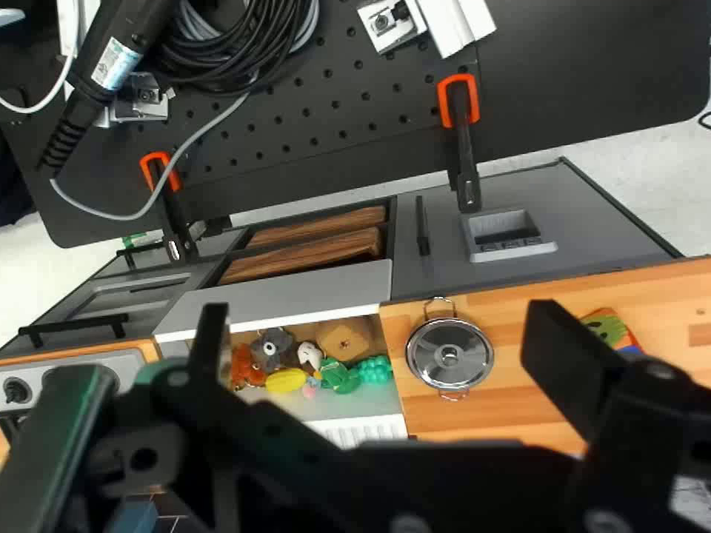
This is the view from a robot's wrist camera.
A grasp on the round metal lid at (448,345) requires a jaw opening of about 10.2 cm.
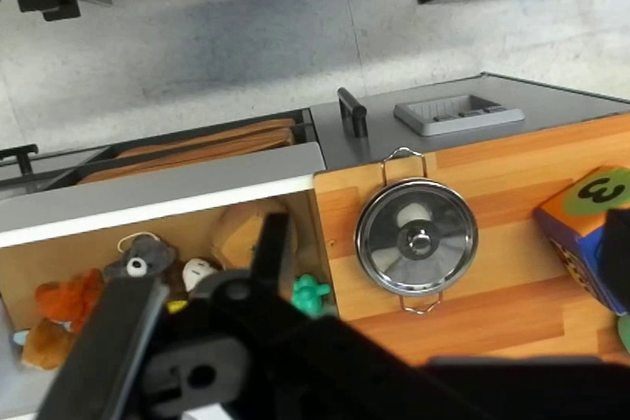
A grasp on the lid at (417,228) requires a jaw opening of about 10.0 cm.
